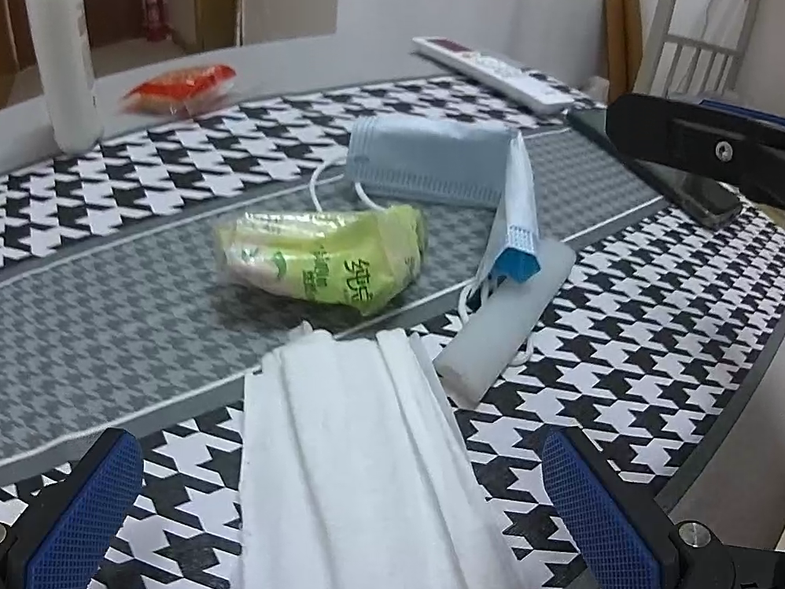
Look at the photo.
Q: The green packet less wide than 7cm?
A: Yes.
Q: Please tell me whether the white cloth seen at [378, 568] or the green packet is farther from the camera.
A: green packet
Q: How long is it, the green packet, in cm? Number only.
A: 7.9
